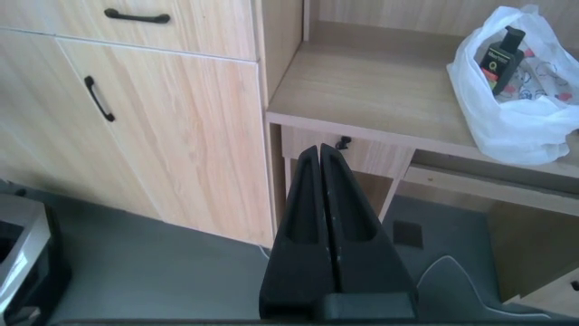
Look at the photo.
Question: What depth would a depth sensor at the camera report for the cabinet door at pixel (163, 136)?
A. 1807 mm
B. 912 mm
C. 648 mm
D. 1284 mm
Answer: C

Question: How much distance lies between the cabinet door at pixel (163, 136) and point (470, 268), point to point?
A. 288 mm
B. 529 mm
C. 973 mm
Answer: C

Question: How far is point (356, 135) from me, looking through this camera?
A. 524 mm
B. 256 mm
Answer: A

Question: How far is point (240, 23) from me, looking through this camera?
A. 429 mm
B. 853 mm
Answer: A

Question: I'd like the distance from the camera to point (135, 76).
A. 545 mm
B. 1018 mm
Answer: A

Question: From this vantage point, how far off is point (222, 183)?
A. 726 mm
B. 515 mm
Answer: A

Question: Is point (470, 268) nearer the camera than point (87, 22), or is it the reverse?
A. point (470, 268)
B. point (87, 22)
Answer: B

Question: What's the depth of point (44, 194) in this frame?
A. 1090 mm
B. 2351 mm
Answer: A

